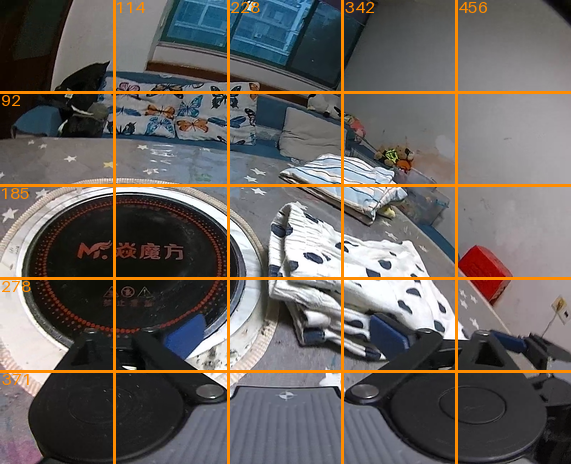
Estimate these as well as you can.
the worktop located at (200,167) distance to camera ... 0.437 m
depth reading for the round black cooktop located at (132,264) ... 0.224 m
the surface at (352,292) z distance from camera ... 0.218 m
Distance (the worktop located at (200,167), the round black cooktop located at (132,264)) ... 0.267 m
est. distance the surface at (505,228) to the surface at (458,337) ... 1.675 m
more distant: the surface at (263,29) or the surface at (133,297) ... the surface at (263,29)
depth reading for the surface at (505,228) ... 1.334 m
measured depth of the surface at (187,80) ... 1.504 m
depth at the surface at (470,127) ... 1.502 m
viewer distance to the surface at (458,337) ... 0.261 m
